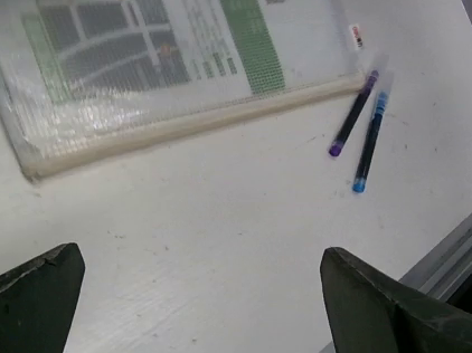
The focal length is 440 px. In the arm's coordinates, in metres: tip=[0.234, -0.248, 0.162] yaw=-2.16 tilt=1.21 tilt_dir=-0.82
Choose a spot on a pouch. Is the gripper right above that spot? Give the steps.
Pouch: at (156, 35)
Going straight down, the gripper lands at: (84, 284)
Gap right in the picture ≈ 0.033 m
Gap up in the picture ≈ 0.182 m
Picture right, in the arm's axes = (cos(yaw), sin(yaw)) = (cos(-2.16), sin(-2.16)) = (-0.556, -0.831)
Picture up, in the arm's axes = (-sin(yaw), cos(yaw)) = (0.831, -0.556)
Move = gap right × picture right + gap up × picture up = 0.033 × (-0.556, -0.831) + 0.182 × (0.831, -0.556) = (0.133, -0.129) m
New position = tip + move = (0.234, -0.248) + (0.133, -0.129) = (0.367, -0.377) m
Distance to move = √(0.133² + (-0.129)²) = 0.185 m
Lined up (within 0.02 m)? 0.185 ≥ 0.02, so no
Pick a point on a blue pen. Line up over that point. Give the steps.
Blue pen: at (369, 141)
Going straight down, the gripper lands at: (84, 284)
Gap right in the picture ≈ 0.252 m
Gap up in the picture ≈ 0.146 m
Picture right, in the arm's axes = (cos(yaw), sin(yaw)) = (cos(-2.16), sin(-2.16)) = (-0.556, -0.831)
Picture up, in the arm's axes = (-sin(yaw), cos(yaw)) = (0.831, -0.556)
Move = gap right × picture right + gap up × picture up = 0.252 × (-0.556, -0.831) + 0.146 × (0.831, -0.556) = (-0.019, -0.291) m
New position = tip + move = (0.234, -0.248) + (-0.019, -0.291) = (0.215, -0.539) m
Distance to move = √((-0.019)² + (-0.291)²) = 0.292 m
Lined up to begin with (within 0.02 m)? 0.292 ≥ 0.02, so no
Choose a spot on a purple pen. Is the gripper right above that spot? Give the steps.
Purple pen: at (352, 113)
Going straight down, the gripper lands at: (84, 284)
Gap right in the picture ≈ 0.234 m
Gap up in the picture ≈ 0.171 m
Picture right, in the arm's axes = (cos(yaw), sin(yaw)) = (cos(-2.16), sin(-2.16)) = (-0.556, -0.831)
Picture up, in the arm's axes = (-sin(yaw), cos(yaw)) = (0.831, -0.556)
Move = gap right × picture right + gap up × picture up = 0.234 × (-0.556, -0.831) + 0.171 × (0.831, -0.556) = (0.012, -0.290) m
New position = tip + move = (0.234, -0.248) + (0.012, -0.290) = (0.246, -0.538) m
Distance to move = √(0.012² + (-0.290)²) = 0.290 m
Lined up (within 0.02 m)? 0.290 ≥ 0.02, so no
